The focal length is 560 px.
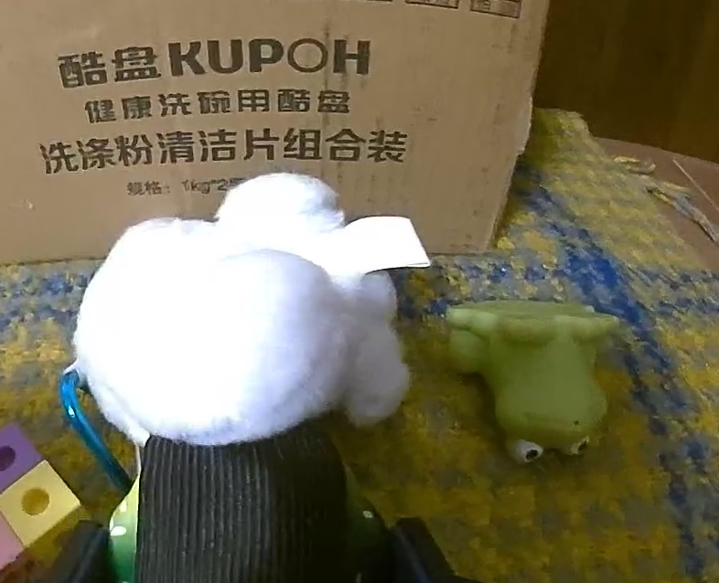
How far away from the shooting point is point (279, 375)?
0.273 ft

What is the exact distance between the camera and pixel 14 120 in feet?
0.56

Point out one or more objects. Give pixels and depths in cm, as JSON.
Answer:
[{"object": "black knit-covered ball", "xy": [250, 563], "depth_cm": 8.2}, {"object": "white plush", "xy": [241, 344], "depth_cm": 8.4}, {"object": "yellow-blue cloth", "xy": [652, 581], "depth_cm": 14.1}, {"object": "cardboard box", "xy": [213, 79], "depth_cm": 17.5}]

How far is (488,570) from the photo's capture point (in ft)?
0.46

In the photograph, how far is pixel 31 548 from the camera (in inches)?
4.49

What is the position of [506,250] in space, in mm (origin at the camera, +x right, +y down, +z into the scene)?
(66, -19, 248)

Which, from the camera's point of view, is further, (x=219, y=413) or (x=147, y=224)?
(x=147, y=224)

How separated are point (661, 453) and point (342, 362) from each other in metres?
0.15

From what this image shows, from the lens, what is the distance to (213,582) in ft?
0.26

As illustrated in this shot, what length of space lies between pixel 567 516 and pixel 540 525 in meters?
0.01

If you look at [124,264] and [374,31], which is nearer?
[124,264]

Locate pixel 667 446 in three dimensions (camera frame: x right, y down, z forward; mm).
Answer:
(115, 50, 178)

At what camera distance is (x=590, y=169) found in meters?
0.33

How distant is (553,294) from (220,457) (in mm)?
178

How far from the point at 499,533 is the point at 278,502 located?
3.52 inches

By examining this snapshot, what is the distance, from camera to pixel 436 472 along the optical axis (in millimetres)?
163

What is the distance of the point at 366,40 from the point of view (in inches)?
6.79

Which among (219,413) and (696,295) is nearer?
(219,413)
